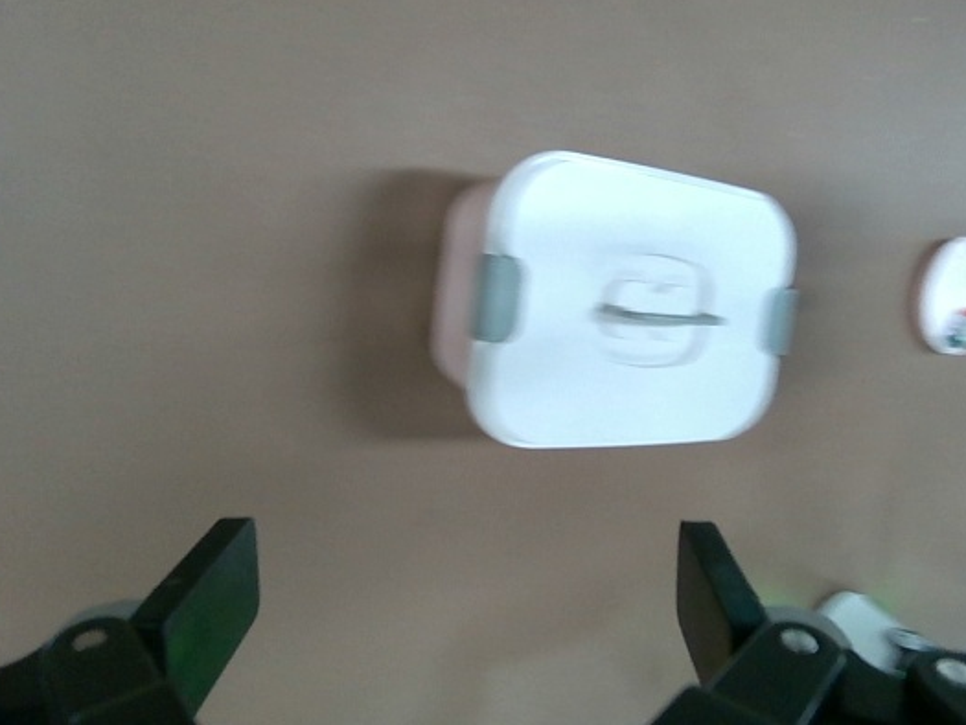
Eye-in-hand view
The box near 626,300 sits 44.9 centimetres from the gripper's fingertips.
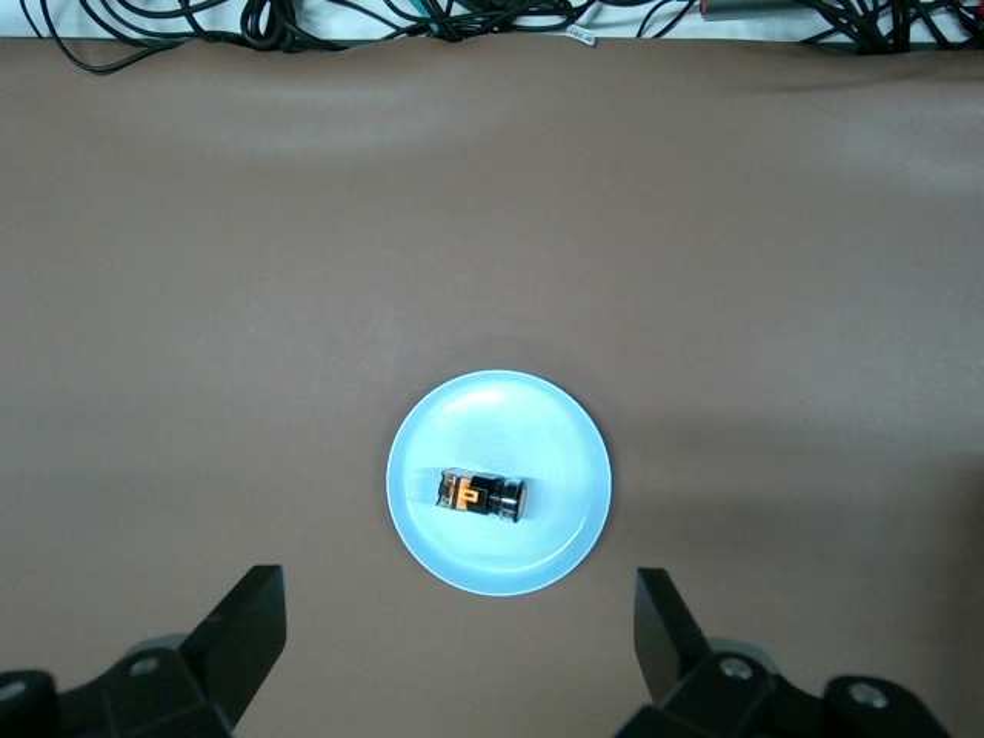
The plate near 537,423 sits 34.1 centimetres from the gripper's fingertips.
